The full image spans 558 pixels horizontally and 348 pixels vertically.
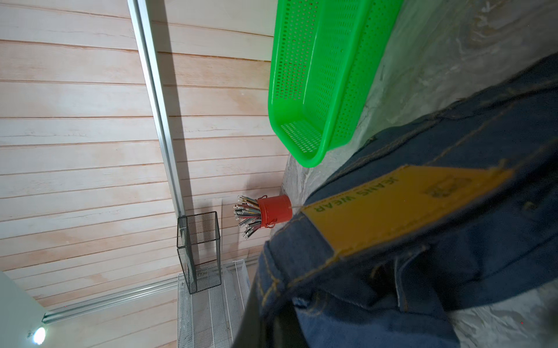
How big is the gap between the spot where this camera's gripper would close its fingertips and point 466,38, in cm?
31.9

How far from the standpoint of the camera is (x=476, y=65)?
21.3cm

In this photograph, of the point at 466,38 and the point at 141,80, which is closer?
the point at 466,38

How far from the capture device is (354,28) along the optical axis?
24.3 cm

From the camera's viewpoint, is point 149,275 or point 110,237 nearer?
point 110,237

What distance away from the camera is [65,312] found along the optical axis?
79.1 centimetres

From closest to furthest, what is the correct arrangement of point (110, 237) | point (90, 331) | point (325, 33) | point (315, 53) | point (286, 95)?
point (325, 33) < point (315, 53) < point (286, 95) < point (110, 237) < point (90, 331)

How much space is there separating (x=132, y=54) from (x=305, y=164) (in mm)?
421

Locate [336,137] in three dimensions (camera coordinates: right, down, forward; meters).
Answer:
(0.128, -0.056, 0.351)

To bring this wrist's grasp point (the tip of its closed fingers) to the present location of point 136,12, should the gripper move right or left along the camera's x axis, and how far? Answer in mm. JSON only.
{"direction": "left", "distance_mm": 225}

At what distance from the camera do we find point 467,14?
21.5 centimetres

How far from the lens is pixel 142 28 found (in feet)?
1.184

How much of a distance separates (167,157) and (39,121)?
26.8cm

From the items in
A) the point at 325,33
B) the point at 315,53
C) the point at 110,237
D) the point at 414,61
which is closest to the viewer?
the point at 414,61

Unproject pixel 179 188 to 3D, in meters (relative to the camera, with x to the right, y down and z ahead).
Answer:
(-0.262, 0.051, 0.592)

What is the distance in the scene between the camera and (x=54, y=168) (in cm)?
50.1

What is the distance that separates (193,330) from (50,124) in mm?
762

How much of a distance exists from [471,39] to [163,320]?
115.5cm

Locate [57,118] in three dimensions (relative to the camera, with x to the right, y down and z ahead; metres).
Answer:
(-0.469, -0.110, 0.439)

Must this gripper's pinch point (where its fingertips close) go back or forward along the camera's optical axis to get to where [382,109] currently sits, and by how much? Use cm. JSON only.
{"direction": "forward", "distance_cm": 22.7}

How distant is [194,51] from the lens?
0.441 meters

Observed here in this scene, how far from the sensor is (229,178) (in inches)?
27.22

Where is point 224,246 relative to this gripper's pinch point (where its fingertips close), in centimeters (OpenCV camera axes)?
(-19.6, 29.3, 84.0)

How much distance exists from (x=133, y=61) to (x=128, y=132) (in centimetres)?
16.6

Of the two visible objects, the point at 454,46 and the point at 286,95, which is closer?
the point at 454,46

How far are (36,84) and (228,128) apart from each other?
0.402m

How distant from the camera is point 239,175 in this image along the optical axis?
2.295 feet
